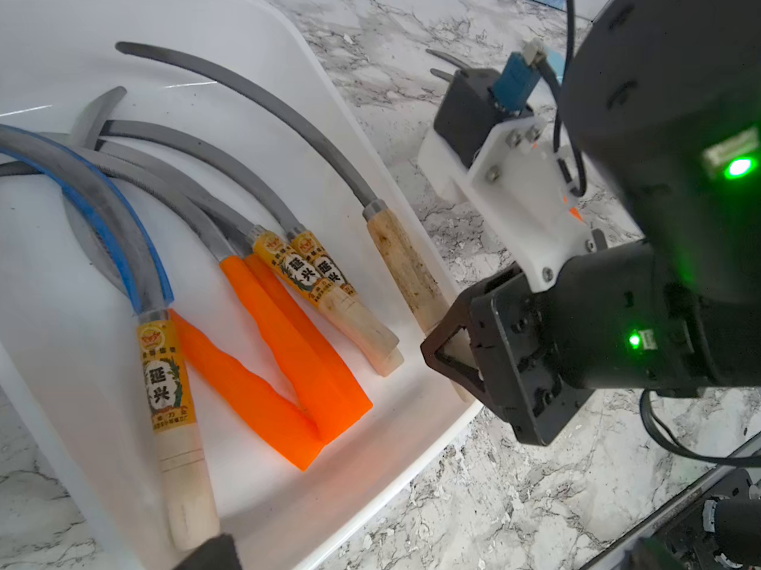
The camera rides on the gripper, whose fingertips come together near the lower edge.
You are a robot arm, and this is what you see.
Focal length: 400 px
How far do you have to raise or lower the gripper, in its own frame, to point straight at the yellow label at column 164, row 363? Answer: The gripper's vertical error to the yellow label at column 164, row 363, expressed in its own frame, is 4.0 cm down.
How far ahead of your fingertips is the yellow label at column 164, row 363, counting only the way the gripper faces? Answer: The fingertips would draw level with the yellow label at column 164, row 363 after a forward move of 14.6 cm.
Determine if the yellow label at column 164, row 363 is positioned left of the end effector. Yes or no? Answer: Yes
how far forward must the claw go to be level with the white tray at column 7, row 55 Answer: Projected onto the approach axis, the distance from the fingertips to the white tray at column 7, row 55 comes to 23.0 cm.
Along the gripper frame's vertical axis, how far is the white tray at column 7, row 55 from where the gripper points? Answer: For the arm to point straight at the white tray at column 7, row 55, its up/down shift in gripper coordinates is 12.0 cm up.
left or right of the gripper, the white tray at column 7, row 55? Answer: From the hand's current position, the white tray at column 7, row 55 is to the left.
